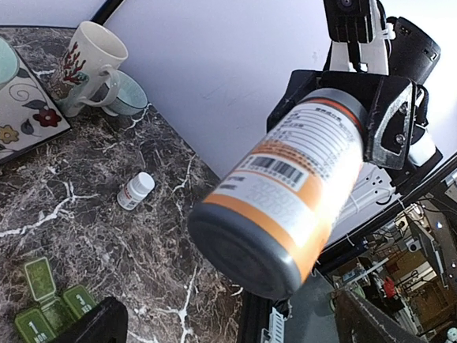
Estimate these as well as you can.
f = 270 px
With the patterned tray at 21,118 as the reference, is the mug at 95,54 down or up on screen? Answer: Up.
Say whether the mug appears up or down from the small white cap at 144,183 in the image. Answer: Up.
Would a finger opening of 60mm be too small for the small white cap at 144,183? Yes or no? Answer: No.
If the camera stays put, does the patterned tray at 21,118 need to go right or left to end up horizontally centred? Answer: Right.
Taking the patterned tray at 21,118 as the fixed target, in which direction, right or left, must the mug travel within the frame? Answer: Left.
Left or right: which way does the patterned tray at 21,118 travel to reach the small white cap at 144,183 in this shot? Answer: Right.
